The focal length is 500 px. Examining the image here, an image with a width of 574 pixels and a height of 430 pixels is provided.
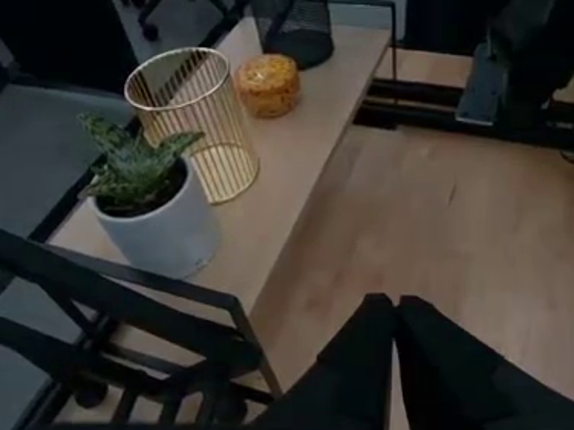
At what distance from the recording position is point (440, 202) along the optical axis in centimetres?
57.8

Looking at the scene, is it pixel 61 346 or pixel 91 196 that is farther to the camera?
pixel 61 346

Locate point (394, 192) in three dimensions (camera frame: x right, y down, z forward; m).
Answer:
(0.133, -0.028, 0.602)

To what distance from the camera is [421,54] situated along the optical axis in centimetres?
77.2

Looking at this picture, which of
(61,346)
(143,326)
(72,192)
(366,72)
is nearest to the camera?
(143,326)

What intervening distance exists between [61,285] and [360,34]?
423 mm

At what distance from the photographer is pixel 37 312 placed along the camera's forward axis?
46.5cm

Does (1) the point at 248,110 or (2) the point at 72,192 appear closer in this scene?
(1) the point at 248,110

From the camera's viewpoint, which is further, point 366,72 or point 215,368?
point 366,72

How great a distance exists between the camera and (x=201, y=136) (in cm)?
35.1

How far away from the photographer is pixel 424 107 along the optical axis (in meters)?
0.677

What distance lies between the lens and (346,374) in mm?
67

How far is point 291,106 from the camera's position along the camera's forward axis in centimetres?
49.1

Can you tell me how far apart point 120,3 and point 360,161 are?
239.0cm

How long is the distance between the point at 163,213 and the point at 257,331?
0.711 ft

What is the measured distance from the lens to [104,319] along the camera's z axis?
0.526 m

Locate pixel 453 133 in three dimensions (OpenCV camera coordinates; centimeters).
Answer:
(22.5, -11.0, 65.0)

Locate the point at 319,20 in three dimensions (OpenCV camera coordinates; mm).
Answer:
(36, -209, 537)

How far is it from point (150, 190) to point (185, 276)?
0.075 meters

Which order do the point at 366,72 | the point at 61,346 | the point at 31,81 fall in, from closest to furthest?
the point at 61,346
the point at 366,72
the point at 31,81

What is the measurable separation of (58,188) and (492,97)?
163.2 cm

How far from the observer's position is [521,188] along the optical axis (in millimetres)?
570

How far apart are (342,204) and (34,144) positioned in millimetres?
1825
